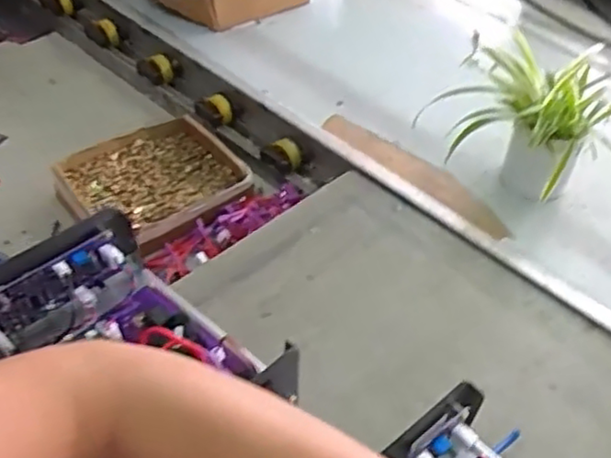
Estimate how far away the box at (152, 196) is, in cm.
91.2
